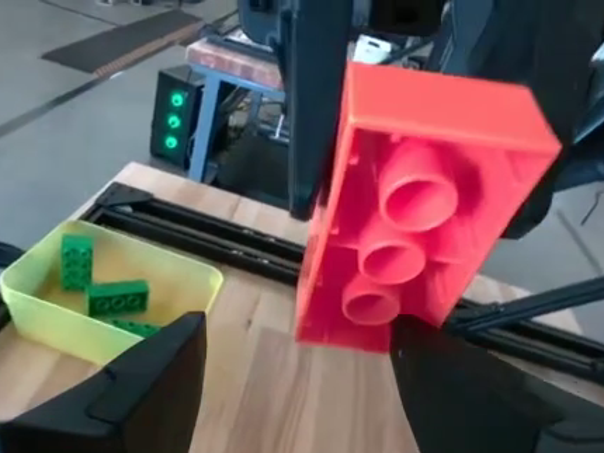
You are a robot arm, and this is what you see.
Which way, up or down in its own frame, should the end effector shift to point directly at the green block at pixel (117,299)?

down

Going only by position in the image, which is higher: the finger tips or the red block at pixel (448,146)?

the red block at pixel (448,146)

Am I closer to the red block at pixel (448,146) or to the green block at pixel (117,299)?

the red block

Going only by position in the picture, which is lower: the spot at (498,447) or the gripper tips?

the spot at (498,447)

